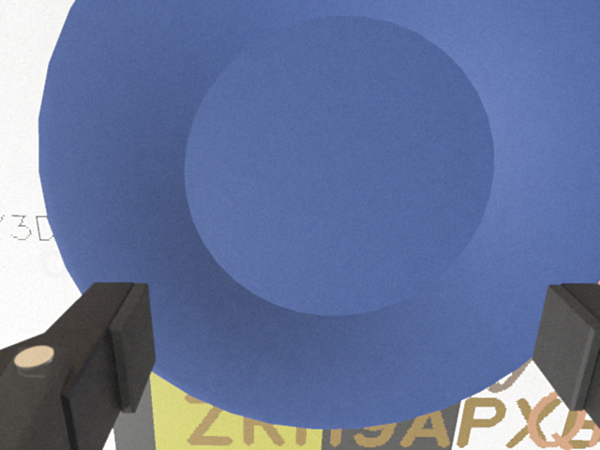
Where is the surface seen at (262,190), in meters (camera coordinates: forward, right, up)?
(0.152, -0.011, 0.010)

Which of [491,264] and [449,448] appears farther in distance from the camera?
[449,448]

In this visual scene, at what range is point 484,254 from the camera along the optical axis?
160 mm

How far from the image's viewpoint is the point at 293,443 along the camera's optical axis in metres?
0.194

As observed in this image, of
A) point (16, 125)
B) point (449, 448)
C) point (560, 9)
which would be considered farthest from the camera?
point (449, 448)

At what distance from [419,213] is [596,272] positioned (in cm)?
5.4

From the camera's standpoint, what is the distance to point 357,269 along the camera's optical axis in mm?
163

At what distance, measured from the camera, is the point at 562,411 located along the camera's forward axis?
0.630 ft

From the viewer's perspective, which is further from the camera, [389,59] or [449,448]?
[449,448]

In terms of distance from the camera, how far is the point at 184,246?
0.511 feet

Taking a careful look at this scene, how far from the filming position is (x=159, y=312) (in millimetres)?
156

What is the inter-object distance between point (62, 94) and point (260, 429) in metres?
0.135

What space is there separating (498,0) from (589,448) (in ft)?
0.568

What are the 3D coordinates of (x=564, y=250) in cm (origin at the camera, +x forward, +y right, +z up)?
(15.2, 7.9, -0.8)

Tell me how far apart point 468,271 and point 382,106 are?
0.060 m

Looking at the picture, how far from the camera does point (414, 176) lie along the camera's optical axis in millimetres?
152

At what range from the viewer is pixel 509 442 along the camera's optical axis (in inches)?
7.76
